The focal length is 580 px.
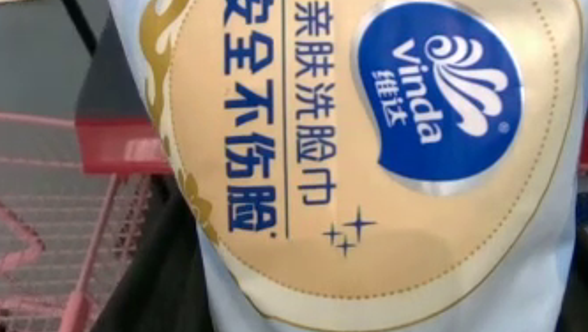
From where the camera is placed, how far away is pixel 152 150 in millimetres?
400

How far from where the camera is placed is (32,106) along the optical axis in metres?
1.76

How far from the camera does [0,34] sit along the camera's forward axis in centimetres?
197.8

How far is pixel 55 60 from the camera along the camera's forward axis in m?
1.88

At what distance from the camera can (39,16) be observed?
201.7 centimetres
